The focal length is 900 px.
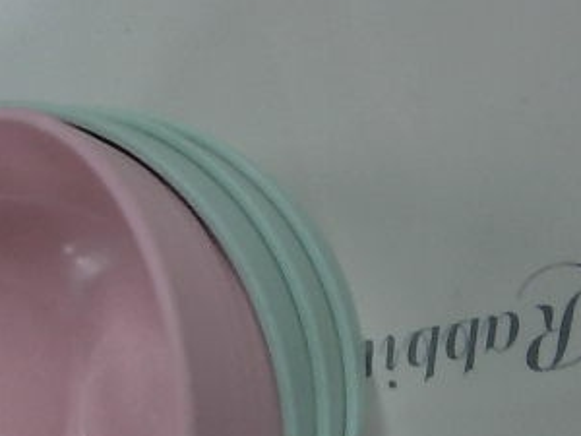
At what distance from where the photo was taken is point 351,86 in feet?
0.843

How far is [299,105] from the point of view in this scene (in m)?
0.263

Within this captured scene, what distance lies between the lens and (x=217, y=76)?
10.70 inches

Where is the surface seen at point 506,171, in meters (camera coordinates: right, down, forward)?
(0.058, -0.013, 0.243)

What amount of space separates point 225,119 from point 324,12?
0.144ft

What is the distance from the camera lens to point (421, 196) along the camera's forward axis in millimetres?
252

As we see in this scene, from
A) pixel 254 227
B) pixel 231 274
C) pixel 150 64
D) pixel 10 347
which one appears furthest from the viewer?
pixel 150 64

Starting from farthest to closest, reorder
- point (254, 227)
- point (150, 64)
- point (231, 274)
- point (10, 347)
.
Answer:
1. point (150, 64)
2. point (10, 347)
3. point (254, 227)
4. point (231, 274)

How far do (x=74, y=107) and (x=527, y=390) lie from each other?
164 millimetres

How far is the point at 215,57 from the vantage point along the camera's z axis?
0.272 meters

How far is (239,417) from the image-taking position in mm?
185

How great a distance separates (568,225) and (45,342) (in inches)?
5.90

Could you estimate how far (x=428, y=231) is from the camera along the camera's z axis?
0.252m

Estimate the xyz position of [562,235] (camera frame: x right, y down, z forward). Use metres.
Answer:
(0.072, 0.005, 0.239)

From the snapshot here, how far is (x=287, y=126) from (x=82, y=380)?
95 millimetres

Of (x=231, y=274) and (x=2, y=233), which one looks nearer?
(x=231, y=274)

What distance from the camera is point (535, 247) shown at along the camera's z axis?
242mm

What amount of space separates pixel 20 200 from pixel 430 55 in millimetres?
119

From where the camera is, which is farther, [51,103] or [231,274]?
[51,103]

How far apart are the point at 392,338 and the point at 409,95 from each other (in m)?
0.069

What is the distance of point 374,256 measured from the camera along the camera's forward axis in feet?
0.847

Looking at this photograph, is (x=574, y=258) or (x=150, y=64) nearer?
(x=574, y=258)

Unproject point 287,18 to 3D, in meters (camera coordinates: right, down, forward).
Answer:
(-0.001, -0.059, 0.262)
